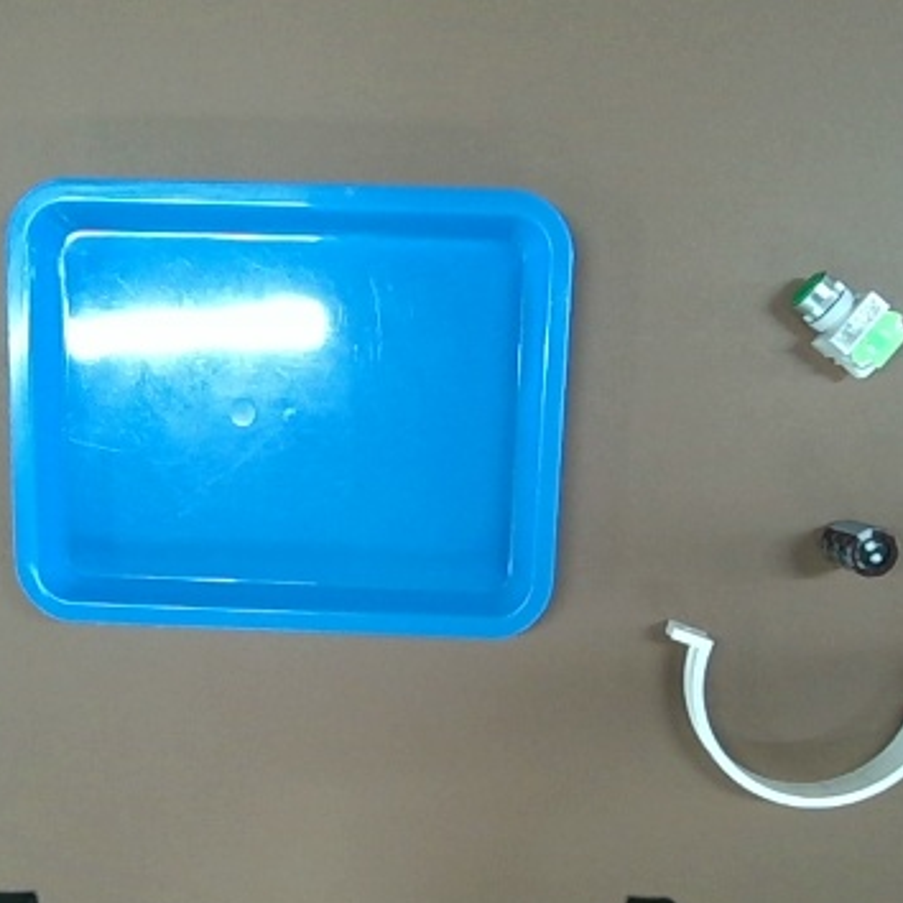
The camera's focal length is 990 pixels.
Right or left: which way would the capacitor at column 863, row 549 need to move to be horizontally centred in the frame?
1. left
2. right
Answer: 1
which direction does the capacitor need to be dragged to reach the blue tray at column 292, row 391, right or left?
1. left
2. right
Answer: 1
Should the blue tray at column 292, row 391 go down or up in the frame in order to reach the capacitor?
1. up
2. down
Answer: 2
